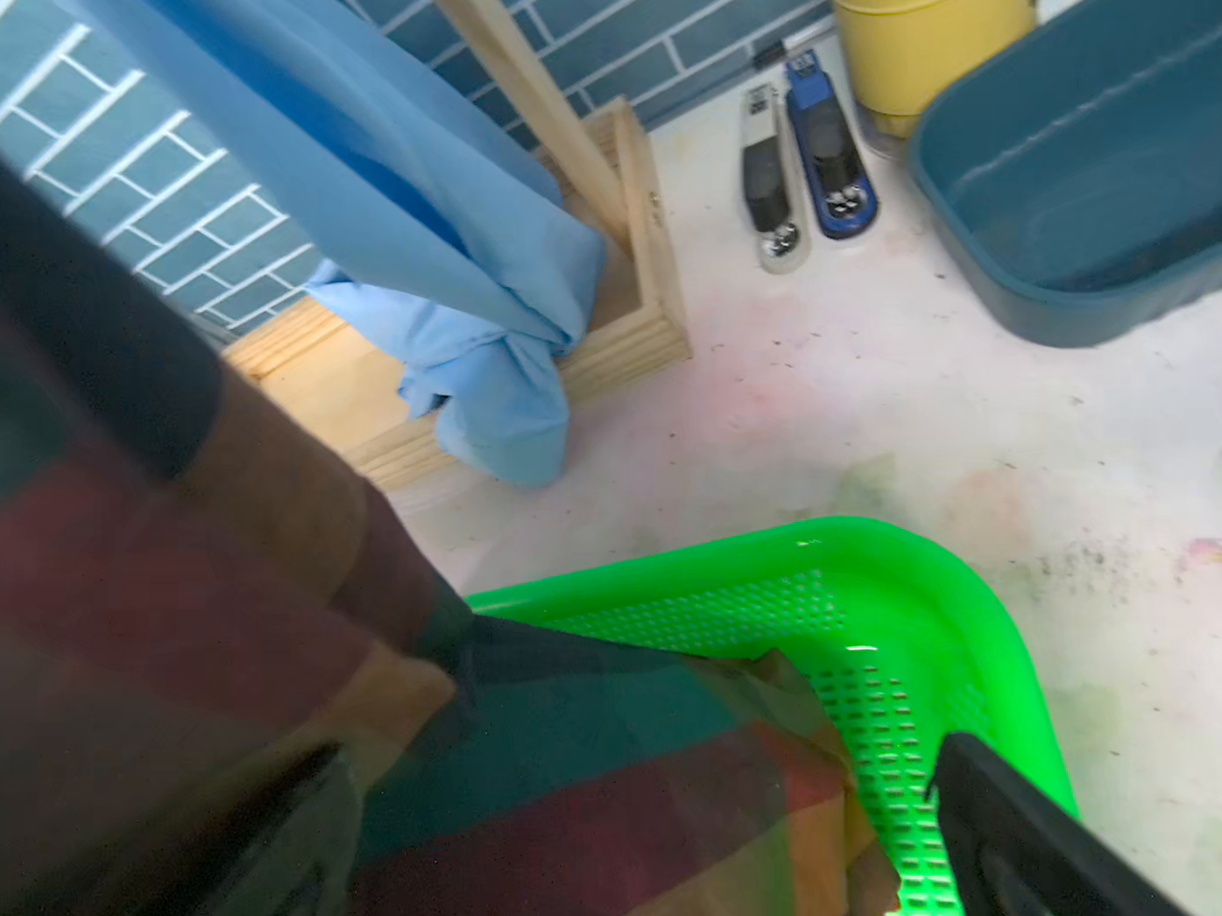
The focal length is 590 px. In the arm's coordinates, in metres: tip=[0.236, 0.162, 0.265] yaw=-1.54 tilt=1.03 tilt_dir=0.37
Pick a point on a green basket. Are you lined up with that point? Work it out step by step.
Green basket: at (878, 601)
Going straight down, the gripper lands at: (885, 760)
Offset right in the image ≈ 0.014 m
Offset up in the image ≈ 0.063 m
Image right, in the arm's axes = (cos(yaw), sin(yaw)) = (cos(-1.54), sin(-1.54)) = (0.031, -1.000)
Image up, in the arm's axes = (-sin(yaw), cos(yaw)) = (1.000, 0.031)
Move = offset right × image right + offset up × image up = 0.014 × (0.031, -1.000) + 0.063 × (1.000, 0.031) = (0.063, -0.012) m
Goal = tip + move = (0.236, 0.162) + (0.063, -0.012) = (0.299, 0.150) m
Length of the move = √(0.063² + (-0.012)²) = 0.064 m
Lined up (within 0.02 m)? 0.064 ≥ 0.02, so no
